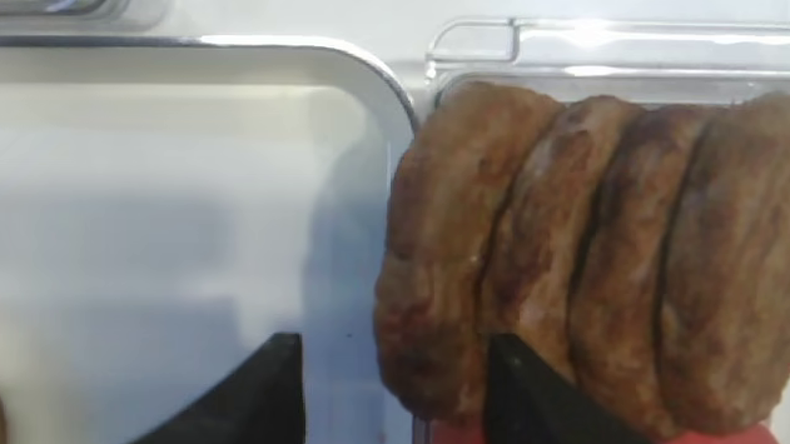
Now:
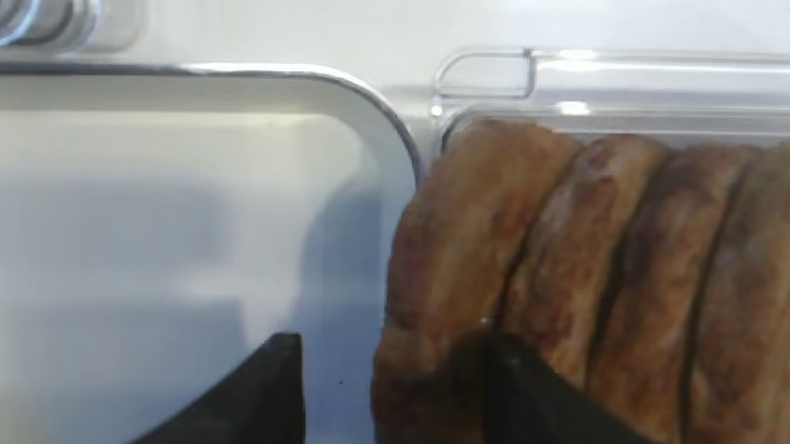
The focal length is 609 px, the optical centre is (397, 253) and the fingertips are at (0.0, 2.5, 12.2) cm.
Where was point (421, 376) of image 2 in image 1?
[416, 300]
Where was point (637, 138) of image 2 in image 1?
[613, 98]
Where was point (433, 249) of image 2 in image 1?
[427, 188]
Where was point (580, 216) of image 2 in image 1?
[558, 165]
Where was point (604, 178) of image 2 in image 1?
[580, 131]
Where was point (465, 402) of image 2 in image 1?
[455, 326]
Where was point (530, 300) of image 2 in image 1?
[514, 240]
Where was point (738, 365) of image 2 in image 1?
[701, 296]
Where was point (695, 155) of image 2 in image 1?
[665, 112]
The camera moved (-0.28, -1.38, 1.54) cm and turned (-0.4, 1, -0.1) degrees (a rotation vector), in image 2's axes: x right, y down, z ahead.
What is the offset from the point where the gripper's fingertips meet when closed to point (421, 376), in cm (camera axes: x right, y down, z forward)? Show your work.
In image 1: (416, 300)
Lens distortion: small
With the camera's turn undone = (416, 300) rotated by (0.4, -1, 0.1) degrees = (405, 296)
Shift in y = 296 - 376 = -80 px
Pixels from centre = 296 - 253 = 43 px
Depth = (focal length * move down - pixels from centre * move ahead) / shift = (609 * (-1.38) - 43 * 1.54) / (-80) = (-840.42 - 66.22) / (-80) = -906.64 / (-80) = 11.3 cm
Right of the camera = (x - centre x) * depth / focal length = (421 - 397) * 11.3 / 609 = 0.4 cm
Down from the camera = (y - centre y) * depth / focal length = (376 - 253) * 11.3 / 609 = 2.3 cm
From the fingertips = (right, down, depth) - fingertips = (0.4, 2.3, 11.3) - (0.0, 2.5, 12.2) = (0.4, -0.2, -0.9) cm
Between the fingers? yes
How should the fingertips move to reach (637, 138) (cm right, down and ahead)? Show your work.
In image 1: (613, 98)
Lens distortion: small
With the camera's turn undone = (613, 98) rotated by (0.4, -1, 0.1) degrees = (602, 95)
Shift in y = 95 - 138 = -43 px
Pixels from centre = 95 - 253 = -158 px
Depth = (focal length * move down - pixels from centre * move ahead) / shift = (609 * (-1.38) - (-158) * 1.54) / (-43) = (-840.42 - (-243.32)) / (-43) = -597.1 / (-43) = 13.9 cm
Right of the camera = (x - centre x) * depth / focal length = (637 - 397) * 13.9 / 609 = 5.5 cm
Down from the camera = (y - centre y) * depth / focal length = (138 - 253) * 13.9 / 609 = -2.6 cm
From the fingertips = (right, down, depth) - fingertips = (5.5, -2.6, 13.9) - (0.0, 2.5, 12.2) = (5.5, -5.1, 1.7) cm
Between the fingers? no
